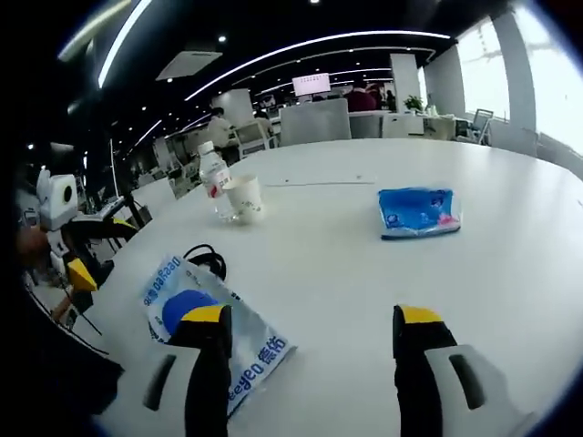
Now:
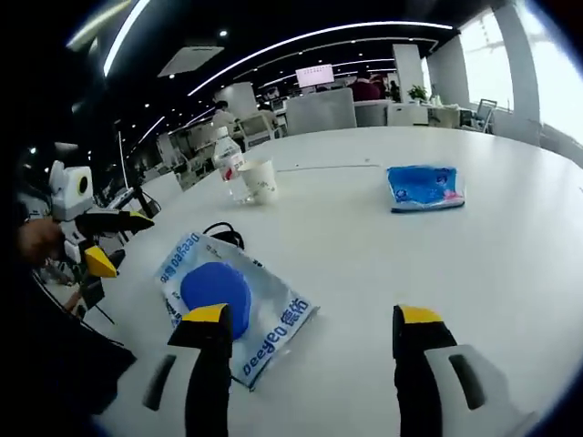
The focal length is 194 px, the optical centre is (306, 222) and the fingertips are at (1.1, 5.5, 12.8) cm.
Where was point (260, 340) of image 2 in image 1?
[237, 375]
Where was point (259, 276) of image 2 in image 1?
[237, 310]
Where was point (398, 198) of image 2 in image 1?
[389, 224]
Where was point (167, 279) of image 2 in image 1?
[149, 303]
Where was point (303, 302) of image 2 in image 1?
[281, 341]
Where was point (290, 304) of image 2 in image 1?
[267, 342]
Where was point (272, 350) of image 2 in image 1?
[249, 388]
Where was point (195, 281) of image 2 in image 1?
[177, 305]
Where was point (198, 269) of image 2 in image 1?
[179, 294]
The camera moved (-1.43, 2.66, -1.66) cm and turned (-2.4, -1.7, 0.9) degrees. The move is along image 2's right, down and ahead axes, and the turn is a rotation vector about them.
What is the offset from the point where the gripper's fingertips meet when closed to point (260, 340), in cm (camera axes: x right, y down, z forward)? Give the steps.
Same point in image 1: (237, 375)
Lens distortion: too large to triangulate
Depth by eye ≈ 15.0 cm
Right of the camera ≈ -4.2 cm
Down from the camera ≈ 10.8 cm
Offset = (right, down, depth) - fingertips = (-4.2, 10.8, 15.0) - (1.1, 5.5, 12.8) = (-5.3, 5.3, 2.2) cm
Between the fingers? no
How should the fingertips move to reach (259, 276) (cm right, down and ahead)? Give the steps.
Same point in image 1: (237, 310)
Lens distortion: too large to triangulate
Depth by eye ≈ 20.6 cm
Right of the camera ≈ -5.3 cm
Down from the camera ≈ 6.0 cm
Offset = (right, down, depth) - fingertips = (-5.3, 6.0, 20.6) - (1.1, 5.5, 12.8) = (-6.4, 0.5, 7.8) cm
Between the fingers? no
